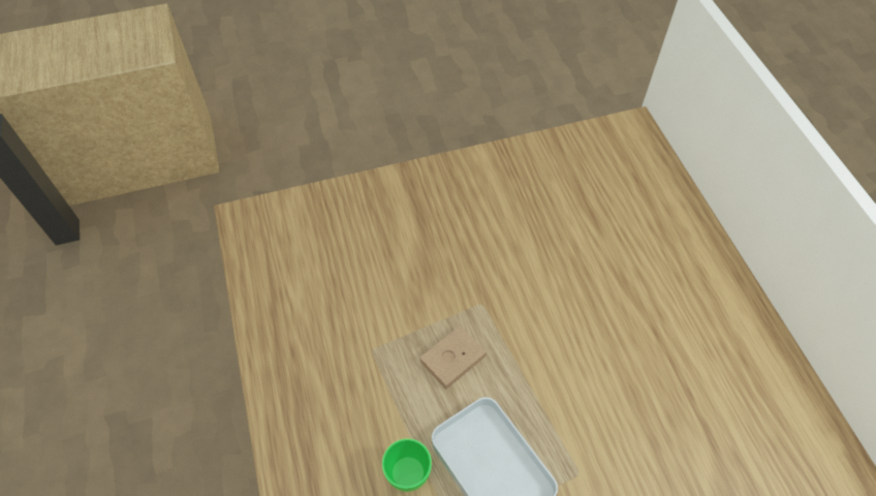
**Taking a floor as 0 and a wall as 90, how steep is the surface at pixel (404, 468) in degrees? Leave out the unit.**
0

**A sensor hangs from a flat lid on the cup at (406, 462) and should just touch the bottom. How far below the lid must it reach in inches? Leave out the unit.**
1.9

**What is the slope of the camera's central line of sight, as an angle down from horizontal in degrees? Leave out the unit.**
57

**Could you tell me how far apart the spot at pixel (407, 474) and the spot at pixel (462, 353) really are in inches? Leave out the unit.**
8.1

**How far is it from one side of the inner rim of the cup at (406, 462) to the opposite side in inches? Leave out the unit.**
2.5

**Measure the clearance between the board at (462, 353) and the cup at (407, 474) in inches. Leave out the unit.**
4.3

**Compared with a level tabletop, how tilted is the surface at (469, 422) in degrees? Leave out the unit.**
1

